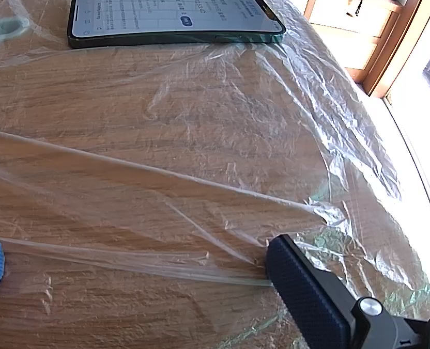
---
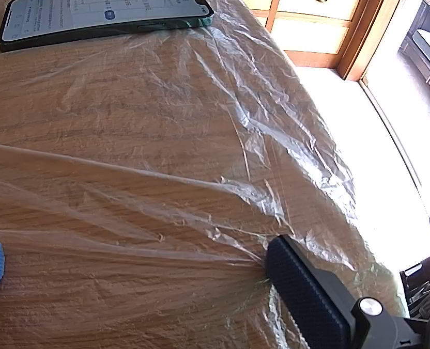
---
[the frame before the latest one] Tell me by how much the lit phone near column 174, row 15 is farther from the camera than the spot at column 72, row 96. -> about 43 millimeters
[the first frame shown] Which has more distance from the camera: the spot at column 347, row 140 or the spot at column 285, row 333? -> the spot at column 347, row 140
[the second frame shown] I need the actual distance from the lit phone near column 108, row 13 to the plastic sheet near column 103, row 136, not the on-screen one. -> about 99 millimeters
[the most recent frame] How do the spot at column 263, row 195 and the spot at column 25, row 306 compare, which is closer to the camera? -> the spot at column 25, row 306
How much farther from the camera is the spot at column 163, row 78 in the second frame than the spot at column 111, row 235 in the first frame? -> 48 millimeters
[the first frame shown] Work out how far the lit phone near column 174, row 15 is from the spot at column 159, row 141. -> about 99 millimeters
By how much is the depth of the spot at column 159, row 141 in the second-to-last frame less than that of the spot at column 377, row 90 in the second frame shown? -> 1366 millimeters
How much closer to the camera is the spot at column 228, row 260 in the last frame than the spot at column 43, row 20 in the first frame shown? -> 56 millimeters
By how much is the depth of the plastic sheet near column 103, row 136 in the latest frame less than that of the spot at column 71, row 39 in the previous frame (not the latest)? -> 26 millimeters
